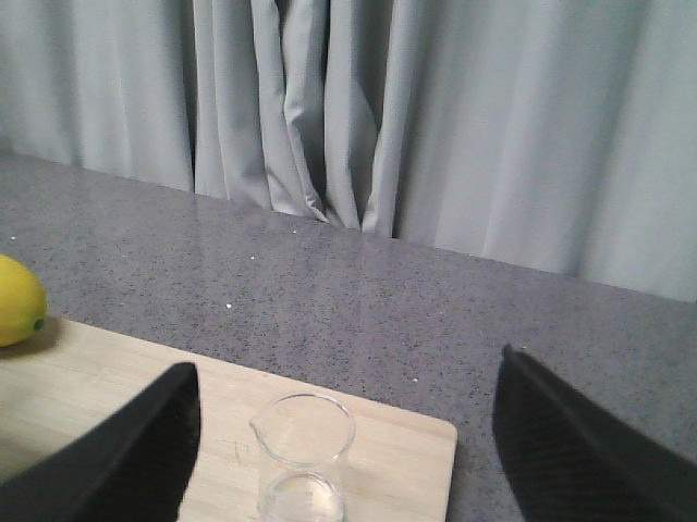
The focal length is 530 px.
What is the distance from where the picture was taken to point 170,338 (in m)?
0.442

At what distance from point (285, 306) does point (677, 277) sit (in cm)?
42.4

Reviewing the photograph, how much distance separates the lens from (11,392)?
0.347 metres

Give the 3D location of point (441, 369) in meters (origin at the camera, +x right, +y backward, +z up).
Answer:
(0.073, -0.439, -0.099)

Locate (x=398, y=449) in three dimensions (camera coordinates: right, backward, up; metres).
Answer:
(0.028, -0.332, -0.124)

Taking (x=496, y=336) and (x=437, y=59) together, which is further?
(x=437, y=59)

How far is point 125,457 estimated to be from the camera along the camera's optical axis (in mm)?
79

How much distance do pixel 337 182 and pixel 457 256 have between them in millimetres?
173

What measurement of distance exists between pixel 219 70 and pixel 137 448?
0.622 m

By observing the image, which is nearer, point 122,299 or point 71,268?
point 122,299

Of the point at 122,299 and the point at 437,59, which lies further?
the point at 437,59

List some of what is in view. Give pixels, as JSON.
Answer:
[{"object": "beaker", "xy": [301, 458]}]

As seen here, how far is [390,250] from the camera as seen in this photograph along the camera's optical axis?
0.636 metres

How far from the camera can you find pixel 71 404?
34.2cm

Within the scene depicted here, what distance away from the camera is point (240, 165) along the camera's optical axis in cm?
70.0

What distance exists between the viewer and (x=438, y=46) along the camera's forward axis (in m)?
0.584

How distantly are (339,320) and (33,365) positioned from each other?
0.240m

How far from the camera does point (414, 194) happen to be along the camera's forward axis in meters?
0.663
